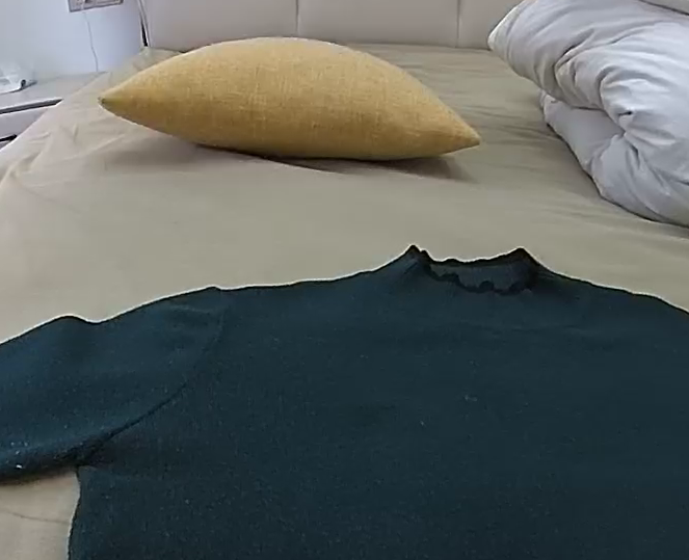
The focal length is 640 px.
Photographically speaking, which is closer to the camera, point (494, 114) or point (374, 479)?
point (374, 479)

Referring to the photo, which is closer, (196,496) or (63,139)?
(196,496)

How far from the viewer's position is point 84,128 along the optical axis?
3.204 ft

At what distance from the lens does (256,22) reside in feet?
6.018

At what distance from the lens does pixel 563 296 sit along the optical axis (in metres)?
0.486

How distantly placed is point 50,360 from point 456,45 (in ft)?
5.501

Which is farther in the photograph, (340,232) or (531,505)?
(340,232)

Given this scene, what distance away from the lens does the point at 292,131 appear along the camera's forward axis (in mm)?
740

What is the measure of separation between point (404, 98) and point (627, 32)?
0.954 feet

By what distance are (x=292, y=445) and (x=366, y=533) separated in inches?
2.77

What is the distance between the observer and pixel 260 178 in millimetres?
725

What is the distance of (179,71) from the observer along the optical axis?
0.736m

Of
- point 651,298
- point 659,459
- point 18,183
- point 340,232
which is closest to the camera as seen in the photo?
point 659,459

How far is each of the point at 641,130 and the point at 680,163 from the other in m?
0.056

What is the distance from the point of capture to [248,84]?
730 millimetres

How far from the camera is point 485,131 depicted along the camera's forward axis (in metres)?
0.989

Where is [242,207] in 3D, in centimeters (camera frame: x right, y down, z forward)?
(-10.0, -7.5, 64.0)

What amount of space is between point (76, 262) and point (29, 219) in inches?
5.68

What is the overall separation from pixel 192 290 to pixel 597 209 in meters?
0.485

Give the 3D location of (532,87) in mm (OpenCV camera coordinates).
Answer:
(413, -442, 1346)

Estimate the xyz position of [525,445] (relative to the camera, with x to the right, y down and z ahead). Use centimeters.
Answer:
(9.9, 8.6, 33.1)

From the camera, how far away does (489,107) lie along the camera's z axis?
1151 mm

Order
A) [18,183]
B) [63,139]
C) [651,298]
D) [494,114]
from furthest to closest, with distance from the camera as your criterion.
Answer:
[494,114] → [63,139] → [18,183] → [651,298]
